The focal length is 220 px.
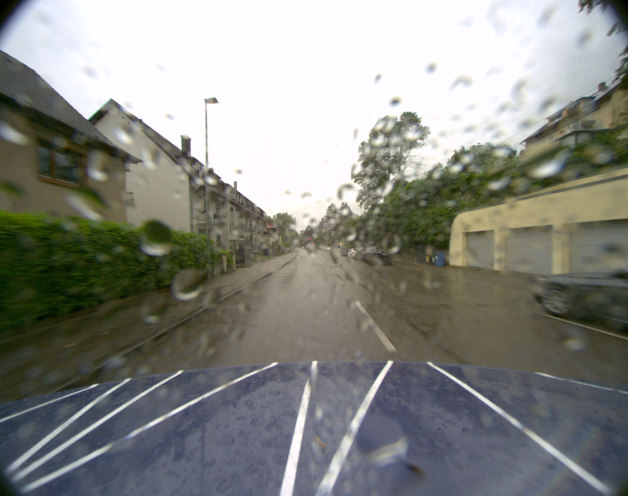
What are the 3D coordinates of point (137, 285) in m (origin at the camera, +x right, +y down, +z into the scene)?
(-5.05, 1.09, 6.45)

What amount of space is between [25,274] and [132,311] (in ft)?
7.86

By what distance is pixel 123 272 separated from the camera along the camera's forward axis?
601 cm

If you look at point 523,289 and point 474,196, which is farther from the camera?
point 474,196

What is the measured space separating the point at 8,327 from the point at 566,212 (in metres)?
16.5

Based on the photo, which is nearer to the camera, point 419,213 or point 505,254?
point 505,254

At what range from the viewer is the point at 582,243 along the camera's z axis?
8.71 metres

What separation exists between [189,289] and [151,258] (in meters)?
2.40

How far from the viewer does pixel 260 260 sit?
23.6 m

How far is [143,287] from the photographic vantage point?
665cm

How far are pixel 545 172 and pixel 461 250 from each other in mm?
8053

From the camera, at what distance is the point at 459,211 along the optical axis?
1597cm

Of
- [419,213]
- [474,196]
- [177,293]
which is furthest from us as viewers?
[419,213]

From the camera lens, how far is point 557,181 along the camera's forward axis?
15.1 metres

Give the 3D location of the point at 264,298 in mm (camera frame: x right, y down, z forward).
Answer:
(-1648, 1686, 7527)

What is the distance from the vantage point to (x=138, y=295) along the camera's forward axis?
6.99 metres

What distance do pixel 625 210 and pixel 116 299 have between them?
1563 centimetres

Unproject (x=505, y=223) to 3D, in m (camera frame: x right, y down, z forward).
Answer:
(10.13, -1.28, 11.75)

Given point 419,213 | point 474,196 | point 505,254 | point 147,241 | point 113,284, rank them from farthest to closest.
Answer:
point 419,213, point 474,196, point 505,254, point 147,241, point 113,284

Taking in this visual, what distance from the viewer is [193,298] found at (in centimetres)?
744

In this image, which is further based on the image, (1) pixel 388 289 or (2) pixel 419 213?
(2) pixel 419 213

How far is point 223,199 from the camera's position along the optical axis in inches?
968

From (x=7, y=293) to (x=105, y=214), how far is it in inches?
337
